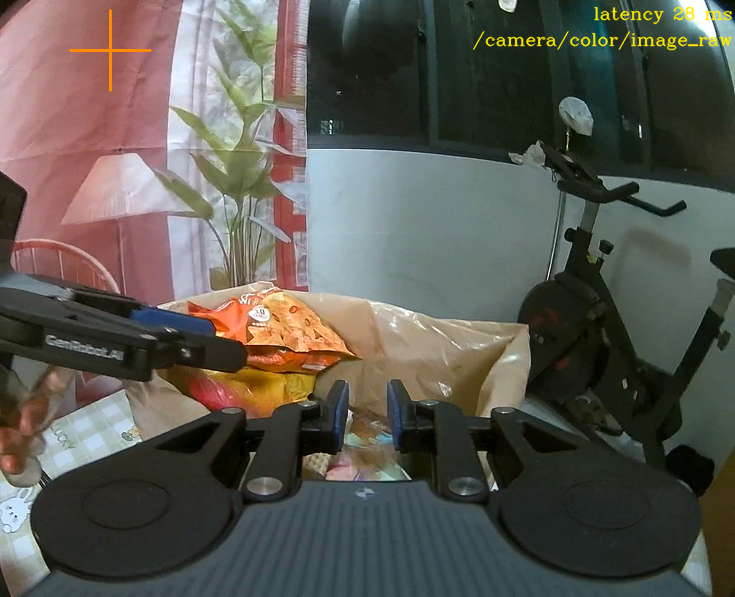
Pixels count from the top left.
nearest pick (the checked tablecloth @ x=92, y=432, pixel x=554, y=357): checked tablecloth @ x=92, y=432
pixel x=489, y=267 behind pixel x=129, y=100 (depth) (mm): 944
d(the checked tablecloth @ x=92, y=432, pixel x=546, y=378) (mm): 1452
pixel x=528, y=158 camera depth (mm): 1339
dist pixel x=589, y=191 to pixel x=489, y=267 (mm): 611
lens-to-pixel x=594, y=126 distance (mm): 1224
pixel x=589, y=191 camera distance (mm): 822
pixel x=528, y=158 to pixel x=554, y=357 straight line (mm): 886
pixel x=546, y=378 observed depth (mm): 1235
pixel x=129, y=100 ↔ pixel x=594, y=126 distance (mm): 1806
